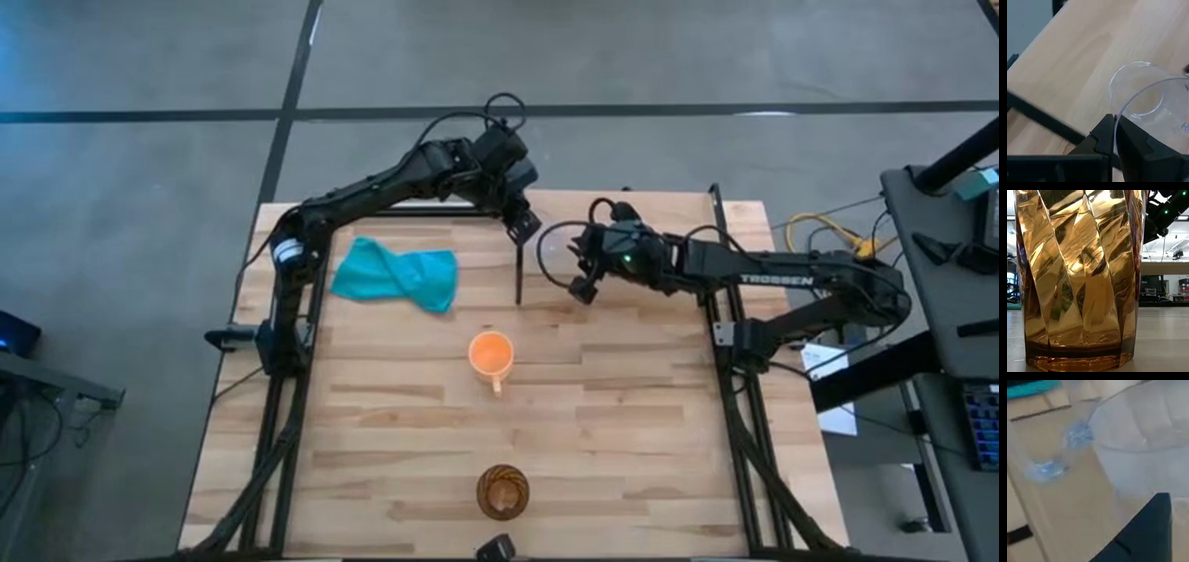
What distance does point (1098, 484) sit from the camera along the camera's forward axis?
0.18 meters

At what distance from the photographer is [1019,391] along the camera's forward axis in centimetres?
38.6

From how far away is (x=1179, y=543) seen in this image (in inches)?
6.57

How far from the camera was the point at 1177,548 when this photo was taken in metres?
0.17

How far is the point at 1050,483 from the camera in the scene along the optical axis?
0.574 ft

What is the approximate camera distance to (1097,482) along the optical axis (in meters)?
0.18

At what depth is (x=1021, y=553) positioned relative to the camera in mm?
306

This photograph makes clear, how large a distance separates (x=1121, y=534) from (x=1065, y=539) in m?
0.09

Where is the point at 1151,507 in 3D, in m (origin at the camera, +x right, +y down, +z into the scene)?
(0.014, 0.009, 0.092)

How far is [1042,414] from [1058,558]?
0.08 meters

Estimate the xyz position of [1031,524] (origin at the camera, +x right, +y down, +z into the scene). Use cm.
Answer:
(-2.8, 2.3, 16.8)

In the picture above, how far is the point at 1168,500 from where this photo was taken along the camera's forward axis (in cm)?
9.8

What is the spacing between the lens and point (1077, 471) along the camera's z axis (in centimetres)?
18.0

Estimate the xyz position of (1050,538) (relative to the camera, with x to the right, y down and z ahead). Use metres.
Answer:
(-0.019, 0.029, 0.162)
